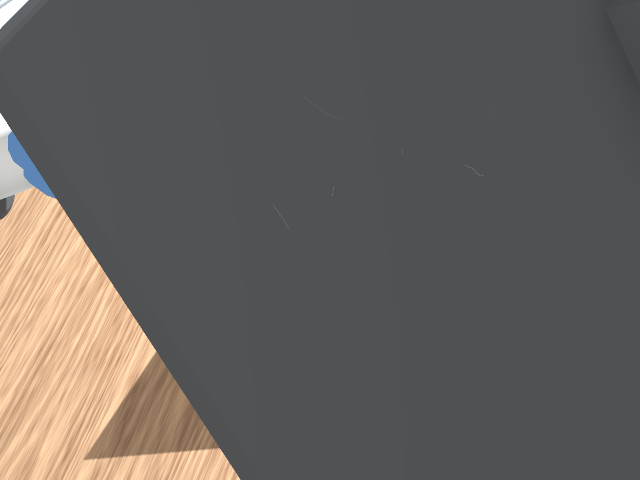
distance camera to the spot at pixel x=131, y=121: 45cm
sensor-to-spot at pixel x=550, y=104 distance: 62cm
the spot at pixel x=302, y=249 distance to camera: 50cm
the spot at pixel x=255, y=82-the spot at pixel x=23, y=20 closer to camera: The spot at pixel x=23, y=20
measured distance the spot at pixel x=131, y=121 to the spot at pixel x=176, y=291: 4cm
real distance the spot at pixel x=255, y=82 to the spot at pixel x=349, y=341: 8cm
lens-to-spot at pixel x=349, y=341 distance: 51cm
